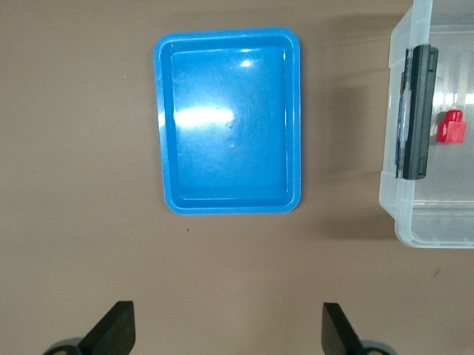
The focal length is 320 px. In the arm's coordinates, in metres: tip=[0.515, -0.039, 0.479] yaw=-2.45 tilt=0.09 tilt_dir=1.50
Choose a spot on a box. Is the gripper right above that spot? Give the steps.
Box: pixel (410, 230)
Spot straight below the gripper: (258, 195)
Offset right in the image ~ 0.229 m
Offset up in the image ~ -0.031 m
Image right, in the arm's axes = (cos(yaw), sin(yaw)) = (cos(-2.45), sin(-2.45)) = (-0.770, -0.638)
Image up, in the arm's axes = (-sin(yaw), cos(yaw)) = (0.638, -0.770)
Move = offset right * image right + offset up * image up = 0.229 * (-0.770, -0.638) + (-0.031) * (0.638, -0.770) = (-0.196, -0.122) m
New position = tip + move = (0.515, -0.039) + (-0.196, -0.122) = (0.319, -0.161) m
Distance to move = sqrt((-0.196)**2 + (-0.122)**2) = 0.231 m
Lined up (within 0.02 m)? 0.231 >= 0.02, so no
